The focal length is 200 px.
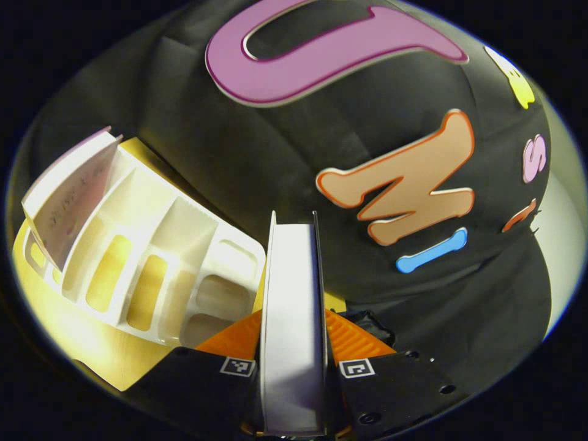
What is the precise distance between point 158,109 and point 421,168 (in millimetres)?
499

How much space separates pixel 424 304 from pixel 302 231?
1.006 meters

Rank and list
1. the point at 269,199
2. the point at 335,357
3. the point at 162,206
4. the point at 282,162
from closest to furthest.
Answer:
1. the point at 335,357
2. the point at 162,206
3. the point at 282,162
4. the point at 269,199

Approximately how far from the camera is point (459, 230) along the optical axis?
16.35 inches

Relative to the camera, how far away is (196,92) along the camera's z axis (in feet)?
0.742

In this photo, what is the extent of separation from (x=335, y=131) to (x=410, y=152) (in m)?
0.124

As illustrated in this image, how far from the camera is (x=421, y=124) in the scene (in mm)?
217

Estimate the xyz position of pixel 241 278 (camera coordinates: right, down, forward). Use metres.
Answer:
(-0.086, 0.105, 0.294)

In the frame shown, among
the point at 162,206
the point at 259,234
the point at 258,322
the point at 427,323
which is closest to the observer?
the point at 258,322

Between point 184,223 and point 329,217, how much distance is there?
28.0cm

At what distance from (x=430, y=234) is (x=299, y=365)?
1.681 feet

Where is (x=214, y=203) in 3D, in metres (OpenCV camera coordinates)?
(-0.194, -0.049, 0.447)

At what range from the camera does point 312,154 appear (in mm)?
296

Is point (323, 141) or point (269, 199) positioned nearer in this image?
point (323, 141)

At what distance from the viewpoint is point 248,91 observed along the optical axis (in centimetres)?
18.9

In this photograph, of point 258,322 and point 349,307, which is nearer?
point 258,322

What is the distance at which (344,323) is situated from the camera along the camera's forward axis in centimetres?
10.6

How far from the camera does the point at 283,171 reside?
1.096ft

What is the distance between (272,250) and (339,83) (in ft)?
0.840

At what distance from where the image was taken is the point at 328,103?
0.227 metres

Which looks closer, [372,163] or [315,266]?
[315,266]

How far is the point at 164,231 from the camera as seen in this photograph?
29.0 centimetres

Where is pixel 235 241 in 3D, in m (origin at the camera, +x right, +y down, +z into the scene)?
(-0.097, 0.038, 0.311)
